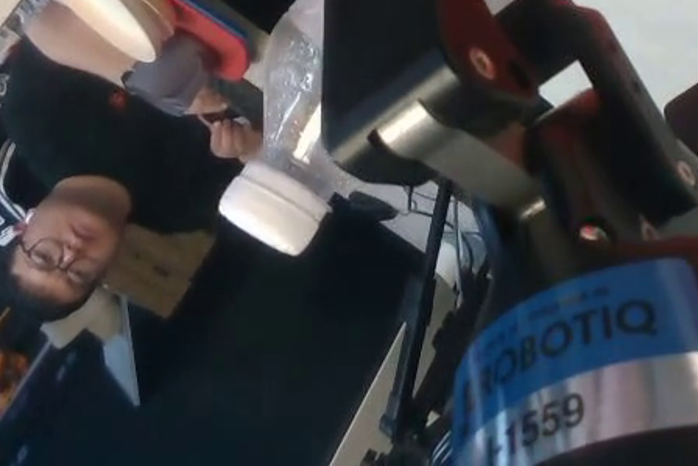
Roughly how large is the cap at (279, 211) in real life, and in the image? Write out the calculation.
True span ≈ 3.1 cm
Opposite edges: (233, 181), (314, 234)
Span in pixels = √((314 - 233)² + (234 - 181)²) = 97 px
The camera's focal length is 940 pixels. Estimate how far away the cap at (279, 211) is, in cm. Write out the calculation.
Distance = focal length · true span / span in pixels = 940 · 3.1 / 97 = 30.0 cm
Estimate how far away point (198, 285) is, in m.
3.40
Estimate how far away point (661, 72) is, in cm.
60.0
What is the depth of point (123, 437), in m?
3.27
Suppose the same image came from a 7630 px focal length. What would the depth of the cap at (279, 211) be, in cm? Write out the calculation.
Distance = focal length · true span / span in pixels = 7630 · 3.1 / 97 = 243.8 cm
